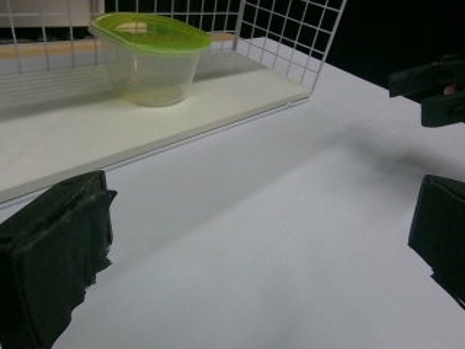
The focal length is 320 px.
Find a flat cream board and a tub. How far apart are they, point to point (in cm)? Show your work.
Flat cream board: pixel (103, 138), depth ≈ 25.0 cm
Tub: pixel (150, 60), depth ≈ 27.1 cm
Gap across the image ≈ 7.7 cm
Depth gap = 27.1 - 25.0 = 2.1 cm
Distance = √(gap across the image² + depth gap²) = √(7.7² + 2.1²) = 8.0 cm
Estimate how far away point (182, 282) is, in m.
0.182
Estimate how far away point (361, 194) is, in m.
0.289
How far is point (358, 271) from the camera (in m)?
0.215
